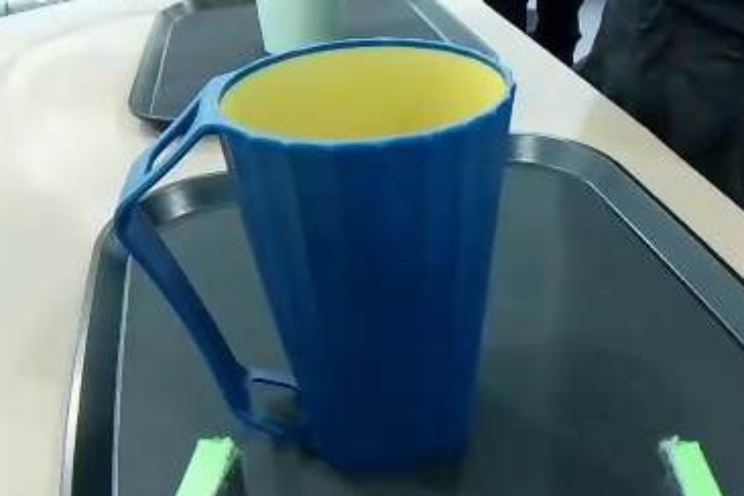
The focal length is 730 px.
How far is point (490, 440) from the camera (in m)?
0.242
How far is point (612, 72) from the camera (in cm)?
52.7
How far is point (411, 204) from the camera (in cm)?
16.9
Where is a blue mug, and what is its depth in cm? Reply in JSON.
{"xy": [368, 147], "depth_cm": 15.7}
